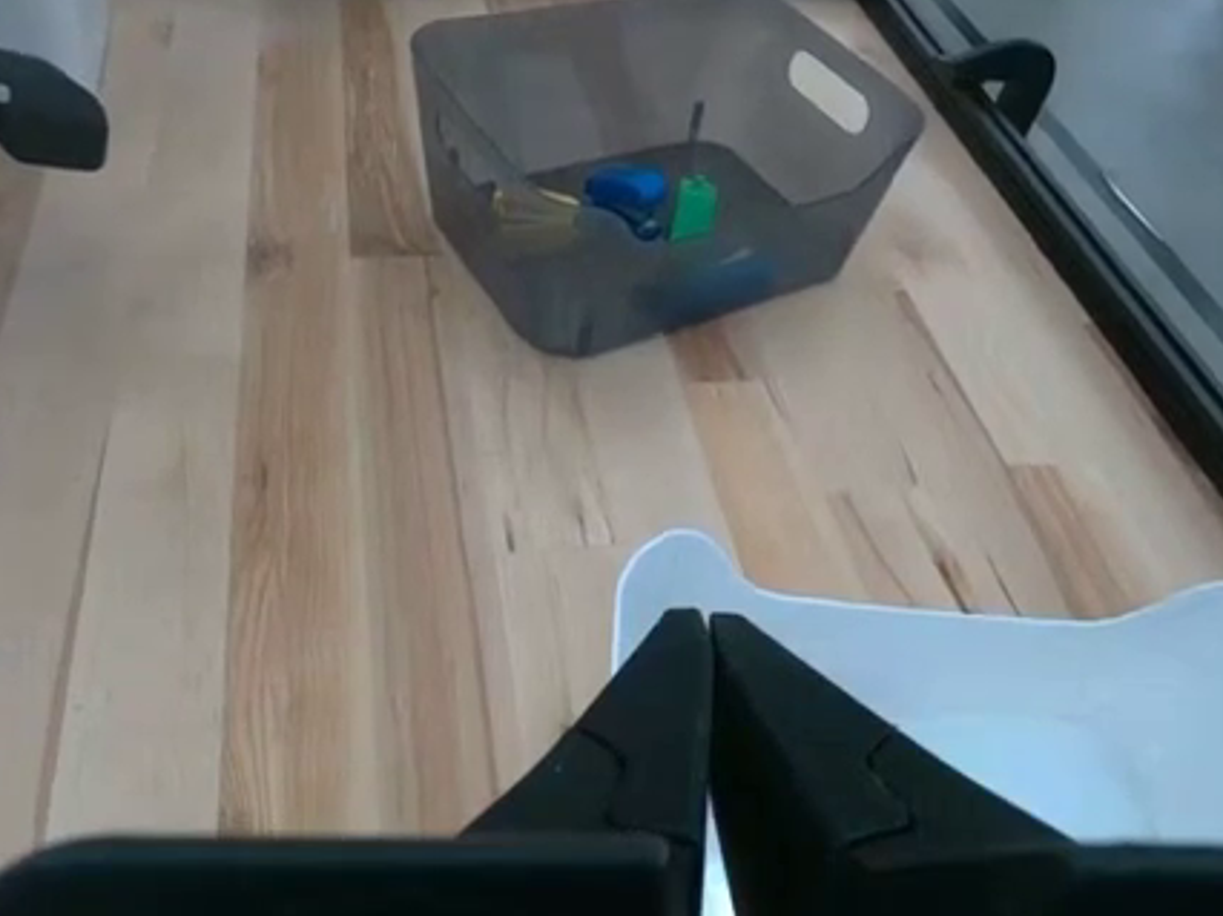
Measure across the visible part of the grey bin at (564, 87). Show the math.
Actual span: about 21.5 cm
Opposite edges: (433, 198), (917, 136)
Span in pixels = sqrt((917 - 433)^2 + (198 - 136)^2) = 488 px
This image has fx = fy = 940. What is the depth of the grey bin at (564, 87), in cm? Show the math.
Depth = focal length * actual span / span in pixels = 940 * 21.5 / 488 = 41.4 cm
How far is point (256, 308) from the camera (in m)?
0.38
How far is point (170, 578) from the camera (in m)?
0.30
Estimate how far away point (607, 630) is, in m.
0.32
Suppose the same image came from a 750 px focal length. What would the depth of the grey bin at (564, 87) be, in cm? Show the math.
Depth = focal length * actual span / span in pixels = 750 * 21.5 / 488 = 33.0 cm
